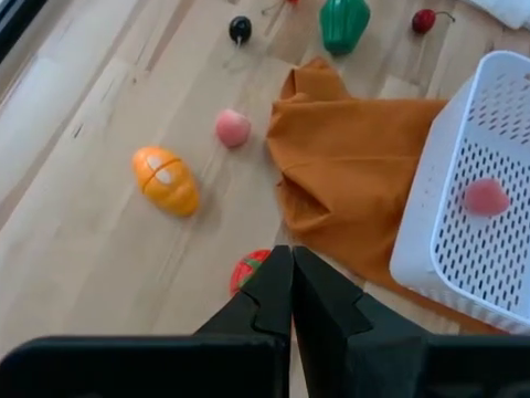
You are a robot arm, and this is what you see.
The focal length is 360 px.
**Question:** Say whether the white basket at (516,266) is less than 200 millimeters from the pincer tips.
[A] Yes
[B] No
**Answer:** B

